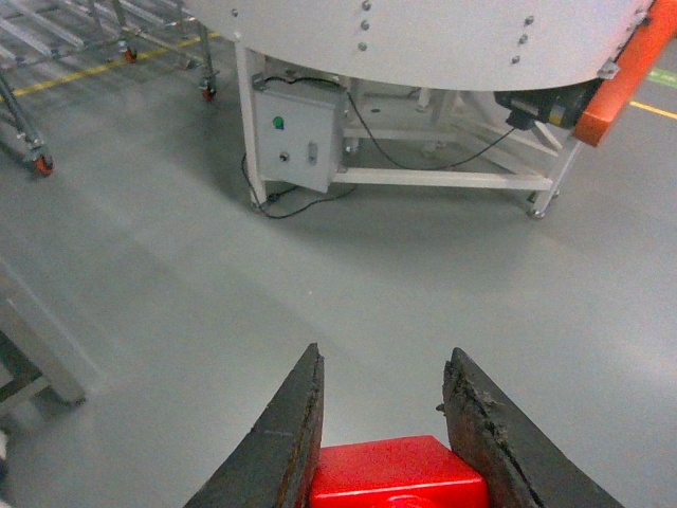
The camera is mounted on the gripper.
[request] Figure out whether the spot at (269, 147) or the small glossy red block @ (397, 470) is nearer the camera.
[reply] the small glossy red block @ (397, 470)
[request] How far into the scene is the spot at (432, 122), counting from the camera (inches)?
[reply] roughly 74.1 inches
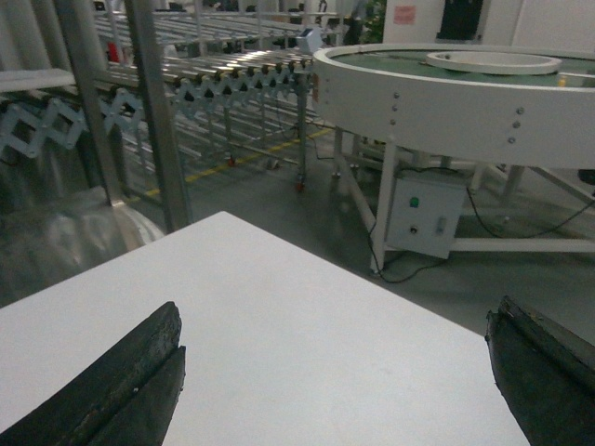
[request] Figure out whether the spot at (378, 254) or the spot at (509, 342) is nearer the camera.
[reply] the spot at (509, 342)
[request] How far into the scene is the spot at (120, 426), counting from the camera (inches)?
[reply] roughly 2.9 inches
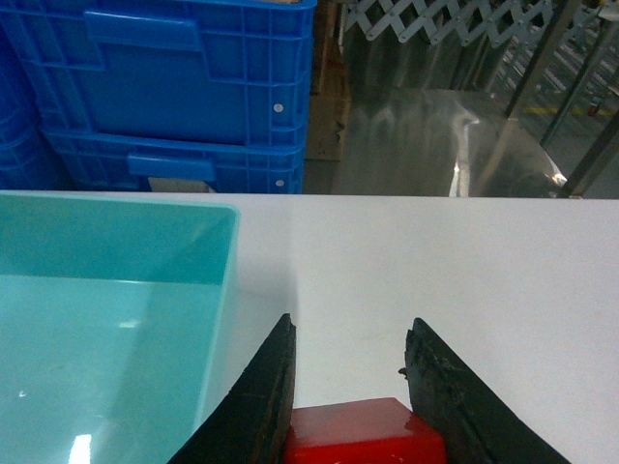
[request] Figure out whether the white table @ (463, 280) or the red block @ (362, 432) is nearer the camera.
[reply] the red block
[request] How far into the scene is the spot at (81, 297), counting from the camera (inches)?
[reply] roughly 14.0 inches
